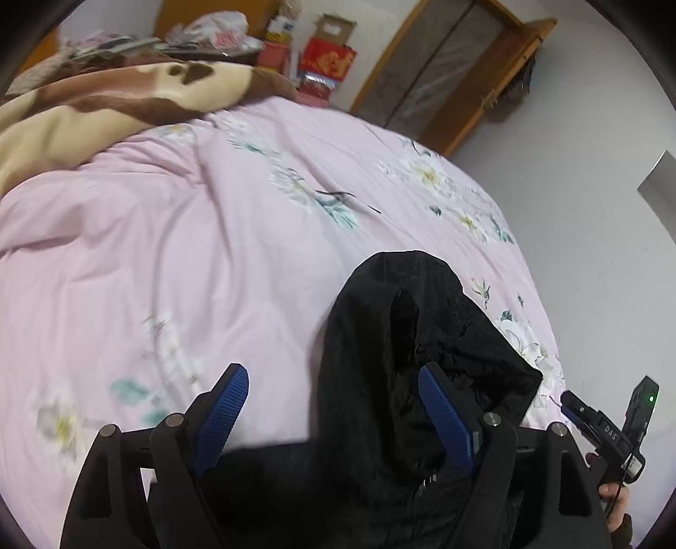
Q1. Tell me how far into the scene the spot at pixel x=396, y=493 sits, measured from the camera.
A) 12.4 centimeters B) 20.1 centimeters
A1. B

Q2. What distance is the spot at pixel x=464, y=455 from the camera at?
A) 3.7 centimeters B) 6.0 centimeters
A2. B

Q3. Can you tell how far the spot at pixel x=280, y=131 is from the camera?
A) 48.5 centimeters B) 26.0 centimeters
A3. A

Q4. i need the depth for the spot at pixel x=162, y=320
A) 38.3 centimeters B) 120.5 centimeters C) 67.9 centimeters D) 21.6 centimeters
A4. D

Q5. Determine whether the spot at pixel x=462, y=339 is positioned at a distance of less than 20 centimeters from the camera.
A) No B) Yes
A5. A

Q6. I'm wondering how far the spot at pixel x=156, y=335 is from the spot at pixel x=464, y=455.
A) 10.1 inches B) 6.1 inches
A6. A

